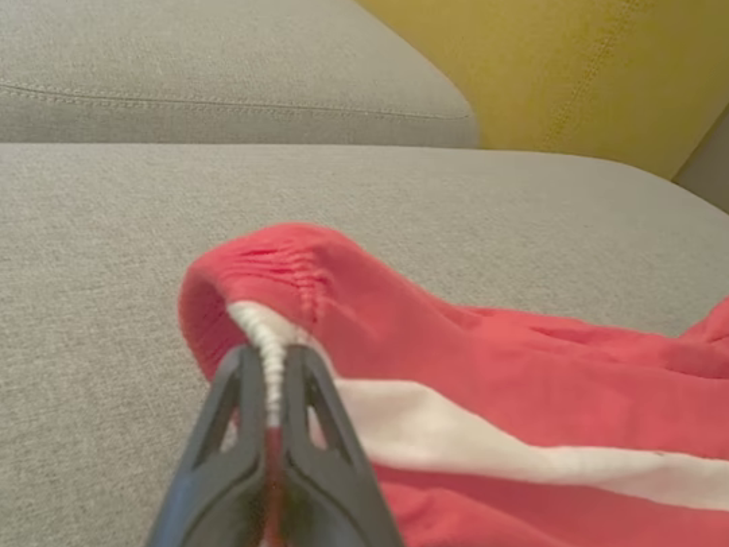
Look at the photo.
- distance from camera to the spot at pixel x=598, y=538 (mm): 163
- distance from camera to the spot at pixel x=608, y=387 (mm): 219
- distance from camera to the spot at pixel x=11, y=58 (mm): 454
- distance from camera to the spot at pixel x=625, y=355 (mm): 263
